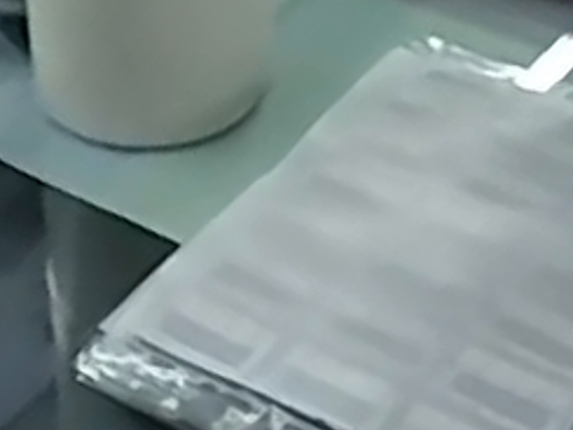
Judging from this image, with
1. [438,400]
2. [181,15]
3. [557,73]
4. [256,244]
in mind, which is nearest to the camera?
[438,400]

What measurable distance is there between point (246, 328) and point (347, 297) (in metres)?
0.053

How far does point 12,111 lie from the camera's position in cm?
80.9

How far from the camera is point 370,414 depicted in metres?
0.617

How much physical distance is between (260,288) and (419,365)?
84mm

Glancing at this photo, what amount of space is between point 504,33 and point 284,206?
291 mm

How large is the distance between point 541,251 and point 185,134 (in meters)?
0.233

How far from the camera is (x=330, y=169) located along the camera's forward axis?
749 mm

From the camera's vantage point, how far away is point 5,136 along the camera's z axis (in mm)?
793

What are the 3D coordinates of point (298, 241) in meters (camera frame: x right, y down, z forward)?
(0.006, 0.013, 0.701)

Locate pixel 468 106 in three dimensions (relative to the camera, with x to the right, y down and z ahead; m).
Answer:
(0.100, -0.060, 0.804)

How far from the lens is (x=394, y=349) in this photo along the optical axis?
64.8 centimetres

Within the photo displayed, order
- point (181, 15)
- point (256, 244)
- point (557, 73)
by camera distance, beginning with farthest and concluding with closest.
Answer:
1. point (557, 73)
2. point (181, 15)
3. point (256, 244)

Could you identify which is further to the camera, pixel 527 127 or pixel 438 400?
pixel 527 127

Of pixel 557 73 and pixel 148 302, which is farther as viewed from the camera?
pixel 557 73

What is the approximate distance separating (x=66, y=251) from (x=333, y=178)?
0.218m

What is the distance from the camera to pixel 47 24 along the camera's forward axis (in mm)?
793

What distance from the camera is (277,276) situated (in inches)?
26.74

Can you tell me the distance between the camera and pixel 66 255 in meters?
0.887

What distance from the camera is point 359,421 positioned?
612 mm

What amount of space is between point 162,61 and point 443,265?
21.4 cm

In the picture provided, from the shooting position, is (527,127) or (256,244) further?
(527,127)

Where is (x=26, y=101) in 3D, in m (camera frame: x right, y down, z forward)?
(-0.146, -0.064, 0.815)
